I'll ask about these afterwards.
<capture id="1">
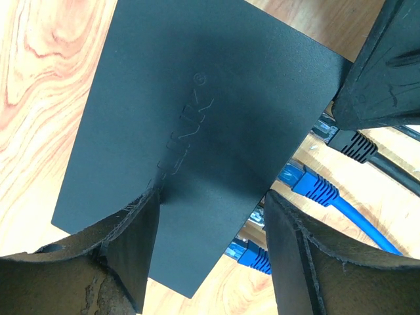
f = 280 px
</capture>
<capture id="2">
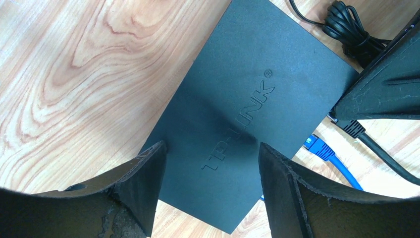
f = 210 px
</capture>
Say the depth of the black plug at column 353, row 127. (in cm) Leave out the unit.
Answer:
16.4
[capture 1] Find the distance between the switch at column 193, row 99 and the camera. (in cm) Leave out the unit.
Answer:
12.9
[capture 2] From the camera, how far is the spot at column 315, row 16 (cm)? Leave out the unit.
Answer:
15.7
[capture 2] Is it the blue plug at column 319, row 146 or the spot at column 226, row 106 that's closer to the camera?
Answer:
spot at column 226, row 106
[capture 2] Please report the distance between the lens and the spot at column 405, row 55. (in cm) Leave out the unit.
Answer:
11.9
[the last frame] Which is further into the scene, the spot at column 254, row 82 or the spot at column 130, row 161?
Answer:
spot at column 254, row 82
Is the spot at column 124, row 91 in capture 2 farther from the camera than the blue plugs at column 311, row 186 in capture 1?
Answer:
yep
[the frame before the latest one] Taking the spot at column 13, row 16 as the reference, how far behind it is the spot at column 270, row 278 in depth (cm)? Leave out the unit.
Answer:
3.2
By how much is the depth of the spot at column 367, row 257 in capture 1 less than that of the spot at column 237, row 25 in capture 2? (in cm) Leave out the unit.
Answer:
7.1
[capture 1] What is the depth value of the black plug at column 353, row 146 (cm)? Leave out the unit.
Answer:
13.3
